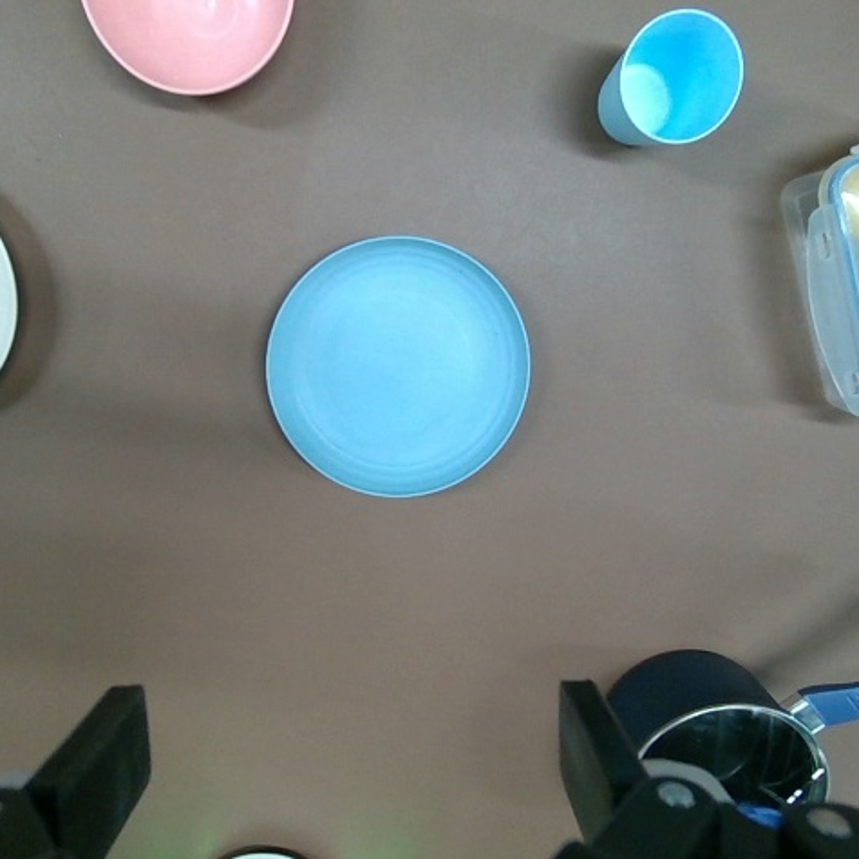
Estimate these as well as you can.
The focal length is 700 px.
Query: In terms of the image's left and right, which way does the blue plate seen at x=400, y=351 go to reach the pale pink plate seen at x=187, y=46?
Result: left
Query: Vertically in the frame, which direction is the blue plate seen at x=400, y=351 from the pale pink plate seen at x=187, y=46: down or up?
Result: down
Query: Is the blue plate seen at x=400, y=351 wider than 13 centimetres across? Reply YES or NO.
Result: YES
